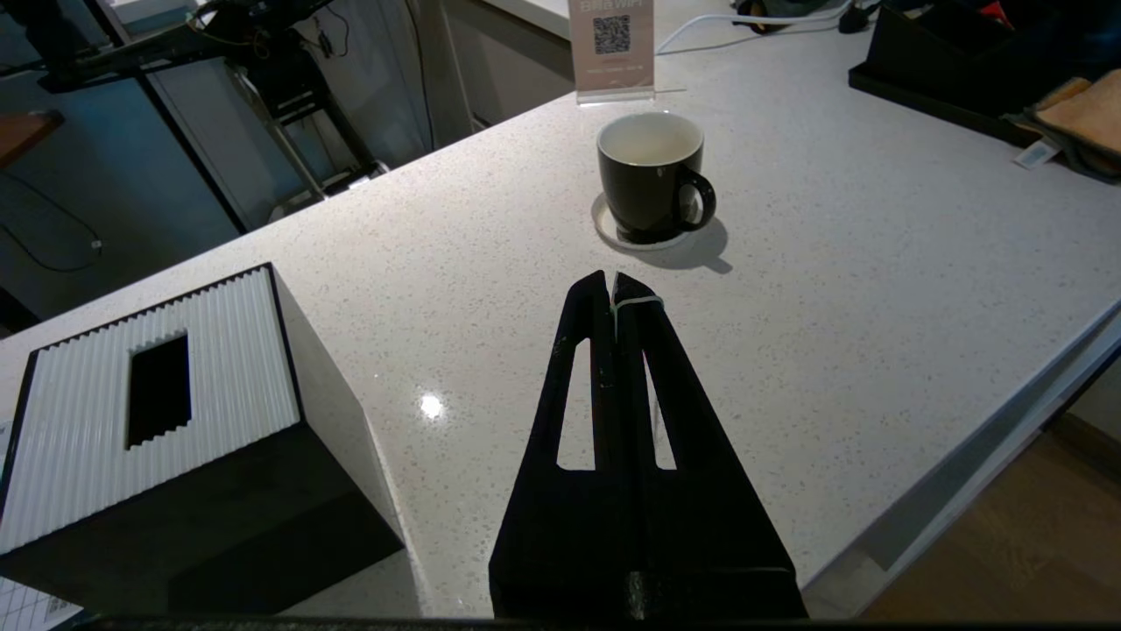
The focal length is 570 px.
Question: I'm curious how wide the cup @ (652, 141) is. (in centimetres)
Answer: 8.4

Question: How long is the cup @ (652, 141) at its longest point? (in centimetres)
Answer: 11.7

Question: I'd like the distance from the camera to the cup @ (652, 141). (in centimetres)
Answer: 52.3

